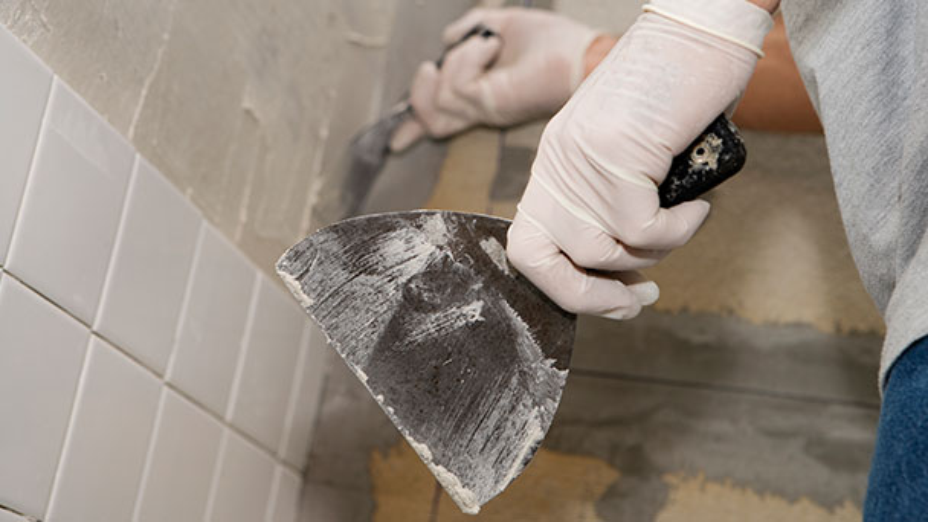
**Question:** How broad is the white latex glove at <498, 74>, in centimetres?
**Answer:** 9.5cm

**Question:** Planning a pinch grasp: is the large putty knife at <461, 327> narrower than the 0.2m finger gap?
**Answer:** yes

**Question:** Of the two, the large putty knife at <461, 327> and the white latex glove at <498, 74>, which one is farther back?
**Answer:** the white latex glove

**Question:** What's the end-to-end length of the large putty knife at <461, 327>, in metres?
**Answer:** 0.242m

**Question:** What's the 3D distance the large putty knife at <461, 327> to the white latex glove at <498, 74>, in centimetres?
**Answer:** 32.7cm

